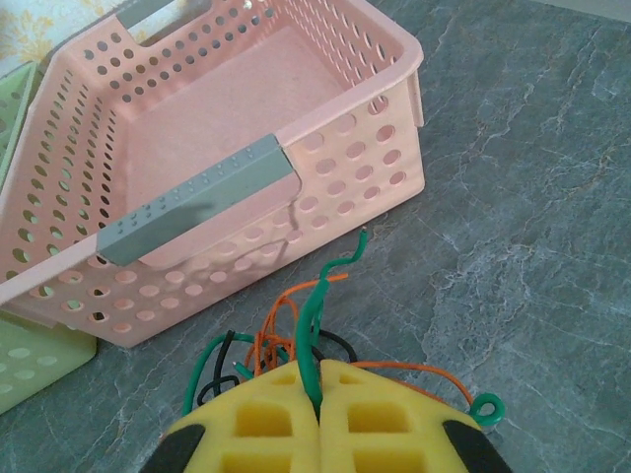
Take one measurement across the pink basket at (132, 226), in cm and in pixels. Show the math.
True size ≈ 22.9 cm
Edge pixels: (9, 172), (422, 172)
Size in the image = 422 - 9 = 413 px
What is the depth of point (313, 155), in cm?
15.6
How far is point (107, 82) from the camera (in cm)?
36.3
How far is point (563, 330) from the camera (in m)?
0.148
